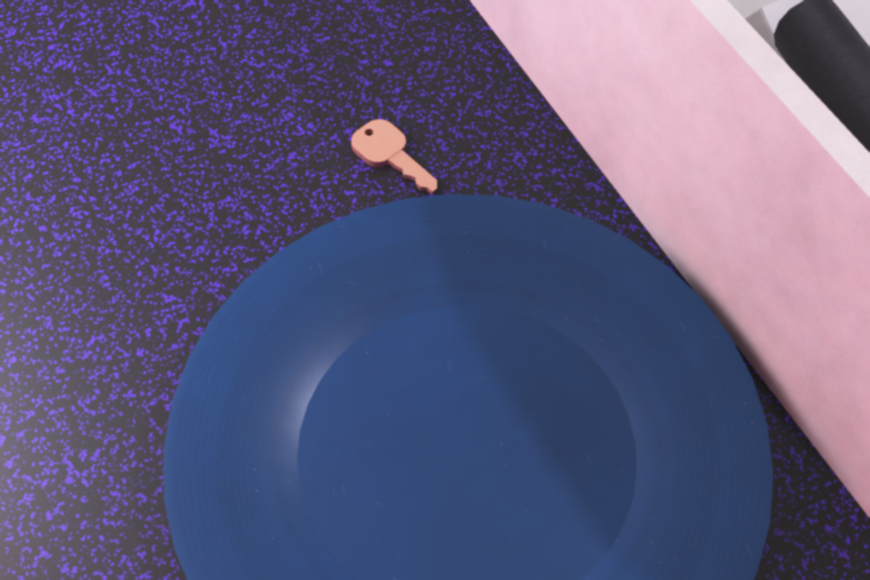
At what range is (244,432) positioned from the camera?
42.1cm

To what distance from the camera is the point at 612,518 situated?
41.2cm

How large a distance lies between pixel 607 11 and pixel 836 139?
0.12m

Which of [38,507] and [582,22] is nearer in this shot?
[38,507]

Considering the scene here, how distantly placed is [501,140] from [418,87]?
0.155 feet

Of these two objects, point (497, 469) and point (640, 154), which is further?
point (640, 154)

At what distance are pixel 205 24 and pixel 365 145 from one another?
106 mm

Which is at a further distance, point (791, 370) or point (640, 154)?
point (640, 154)

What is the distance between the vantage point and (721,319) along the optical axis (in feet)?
1.50

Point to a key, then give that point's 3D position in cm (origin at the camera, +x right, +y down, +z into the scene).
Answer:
(390, 152), at (-1.9, -5.9, 49.8)

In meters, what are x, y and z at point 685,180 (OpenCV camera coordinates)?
(0.094, -0.041, 0.437)

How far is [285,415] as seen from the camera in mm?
430

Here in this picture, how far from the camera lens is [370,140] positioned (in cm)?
50.2

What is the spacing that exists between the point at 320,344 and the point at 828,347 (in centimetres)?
18.4

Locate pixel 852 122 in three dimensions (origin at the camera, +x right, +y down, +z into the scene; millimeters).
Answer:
(145, -58, 406)

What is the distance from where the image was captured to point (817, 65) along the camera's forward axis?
425 millimetres

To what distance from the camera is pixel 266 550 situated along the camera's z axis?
1.307ft

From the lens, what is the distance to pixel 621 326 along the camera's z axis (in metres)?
0.45
